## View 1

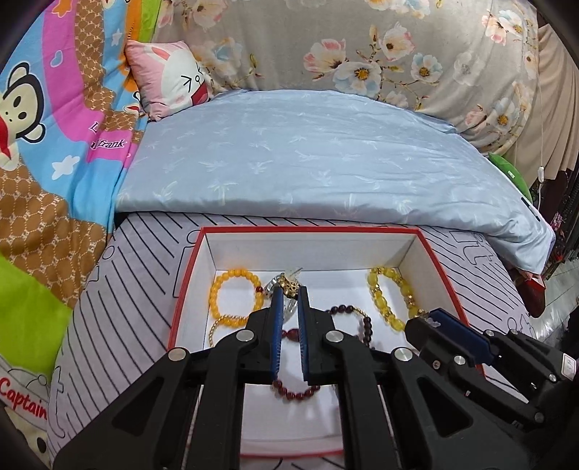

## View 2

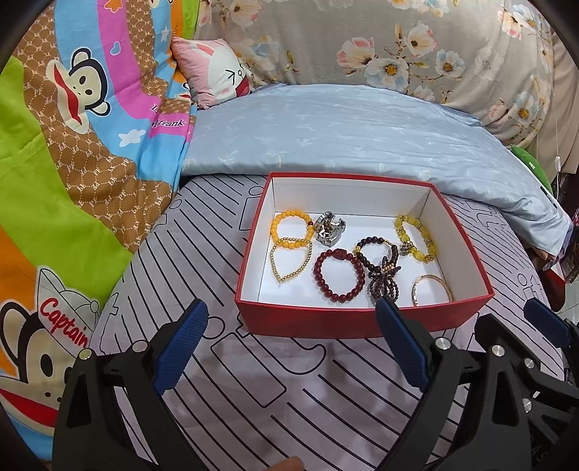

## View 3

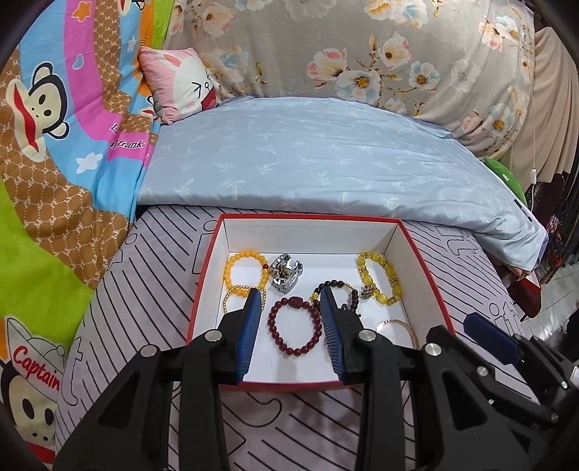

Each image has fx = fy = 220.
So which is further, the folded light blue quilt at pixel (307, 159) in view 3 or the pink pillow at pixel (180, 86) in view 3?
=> The pink pillow.
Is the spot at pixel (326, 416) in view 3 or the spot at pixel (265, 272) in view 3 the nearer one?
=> The spot at pixel (326, 416) in view 3.
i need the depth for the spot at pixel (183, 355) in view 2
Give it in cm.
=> Around 7.3 cm.
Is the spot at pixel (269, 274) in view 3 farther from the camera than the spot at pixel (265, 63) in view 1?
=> No.
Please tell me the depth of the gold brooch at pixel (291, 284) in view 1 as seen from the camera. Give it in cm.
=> Around 22.0 cm.
